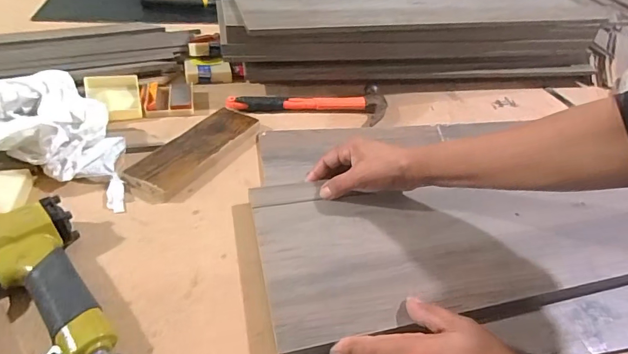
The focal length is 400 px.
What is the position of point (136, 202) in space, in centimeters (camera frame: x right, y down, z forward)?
(-19.8, 2.7, 46.1)

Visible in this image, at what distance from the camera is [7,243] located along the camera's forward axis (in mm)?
365

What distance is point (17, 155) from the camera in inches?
18.10

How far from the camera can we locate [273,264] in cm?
38.2

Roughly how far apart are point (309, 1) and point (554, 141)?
45.5cm

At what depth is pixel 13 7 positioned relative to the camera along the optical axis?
2.784ft

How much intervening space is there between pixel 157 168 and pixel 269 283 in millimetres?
216

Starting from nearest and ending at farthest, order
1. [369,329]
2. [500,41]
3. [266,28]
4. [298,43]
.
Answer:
1. [369,329]
2. [266,28]
3. [298,43]
4. [500,41]

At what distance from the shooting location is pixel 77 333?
1.040ft

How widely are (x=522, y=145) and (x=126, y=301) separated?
15.11 inches

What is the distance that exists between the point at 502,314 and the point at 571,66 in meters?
0.607

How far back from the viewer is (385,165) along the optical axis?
1.381ft

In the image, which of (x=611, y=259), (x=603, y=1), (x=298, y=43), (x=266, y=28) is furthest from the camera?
(x=603, y=1)

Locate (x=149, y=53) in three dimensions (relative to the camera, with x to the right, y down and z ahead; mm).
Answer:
(-266, -199, 656)

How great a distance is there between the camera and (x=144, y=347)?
34.1 cm

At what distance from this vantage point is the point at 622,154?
1.046 feet

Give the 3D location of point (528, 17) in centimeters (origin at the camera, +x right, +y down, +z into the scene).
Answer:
(37.9, -28.2, 68.4)

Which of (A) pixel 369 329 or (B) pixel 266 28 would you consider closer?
(A) pixel 369 329

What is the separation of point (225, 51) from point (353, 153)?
0.277 meters

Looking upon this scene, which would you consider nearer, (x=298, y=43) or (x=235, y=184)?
(x=235, y=184)

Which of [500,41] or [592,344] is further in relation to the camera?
[500,41]

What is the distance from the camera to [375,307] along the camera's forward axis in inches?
13.97

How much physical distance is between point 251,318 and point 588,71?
0.776 metres
